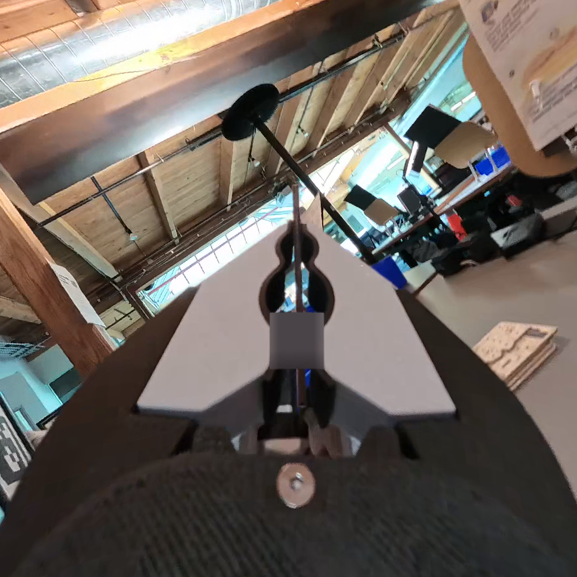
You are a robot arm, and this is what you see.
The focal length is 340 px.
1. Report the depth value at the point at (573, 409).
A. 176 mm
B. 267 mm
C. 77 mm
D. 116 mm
B
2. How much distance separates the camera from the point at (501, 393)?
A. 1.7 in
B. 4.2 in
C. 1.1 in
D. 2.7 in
D
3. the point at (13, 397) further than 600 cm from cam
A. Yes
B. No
B
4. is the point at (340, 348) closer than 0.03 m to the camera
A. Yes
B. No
B
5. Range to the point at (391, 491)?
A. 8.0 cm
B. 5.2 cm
B
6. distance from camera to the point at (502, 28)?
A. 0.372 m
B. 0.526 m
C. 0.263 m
A
